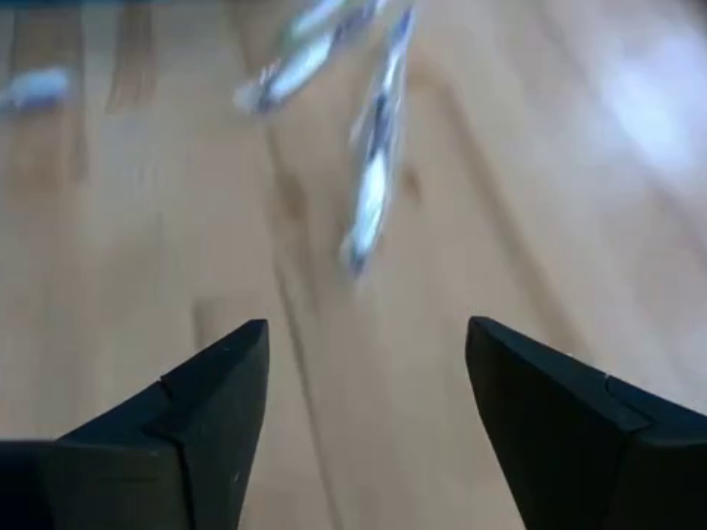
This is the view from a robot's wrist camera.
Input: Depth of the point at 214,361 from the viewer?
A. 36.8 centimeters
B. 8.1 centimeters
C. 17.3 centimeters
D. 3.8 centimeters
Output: B
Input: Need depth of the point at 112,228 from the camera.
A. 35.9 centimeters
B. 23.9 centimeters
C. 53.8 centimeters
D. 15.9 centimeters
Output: B
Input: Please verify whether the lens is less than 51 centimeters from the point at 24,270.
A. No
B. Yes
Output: B
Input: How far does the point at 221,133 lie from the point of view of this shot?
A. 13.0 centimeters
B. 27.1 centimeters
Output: B
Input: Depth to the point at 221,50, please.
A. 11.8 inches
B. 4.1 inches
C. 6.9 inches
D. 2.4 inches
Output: A
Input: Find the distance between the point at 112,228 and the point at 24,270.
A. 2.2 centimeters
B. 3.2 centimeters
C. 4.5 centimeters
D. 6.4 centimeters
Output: C
